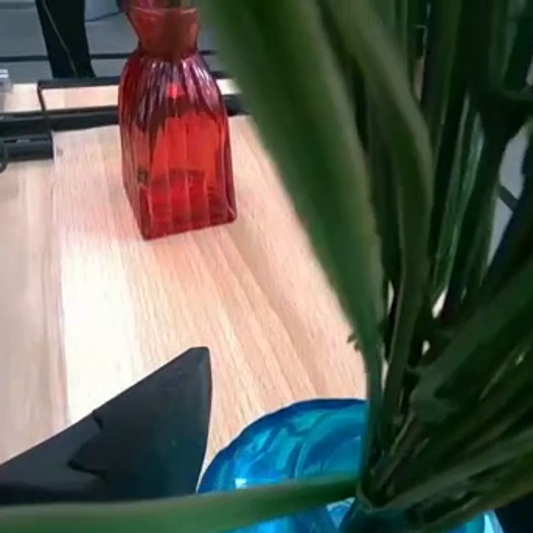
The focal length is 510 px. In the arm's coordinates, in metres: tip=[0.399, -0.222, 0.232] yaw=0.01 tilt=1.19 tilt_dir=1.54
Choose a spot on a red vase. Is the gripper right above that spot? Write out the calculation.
Red vase: at (170, 103)
Where the gripper would land: (330, 406)
Error right in the image ≈ -0.064 m
Error up in the image ≈ 0.149 m
Image right, in the arm's axes = (cos(yaw), sin(yaw)) = (cos(0.01), sin(0.01)) = (1.000, 0.010)
Image up, in the arm's axes = (-sin(yaw), cos(yaw)) = (-0.010, 1.000)
Move = error right * image right + error up * image up = -0.064 * (1.000, 0.010) + 0.149 * (-0.010, 1.000) = (-0.065, 0.148) m
Target = tip + move = (0.399, -0.222) + (-0.065, 0.148) = (0.334, -0.074) m
Length of the move = sqrt((-0.065)^2 + 0.148^2) = 0.162 m
Lined up (within 0.02 m)? 0.162 >= 0.02, so no
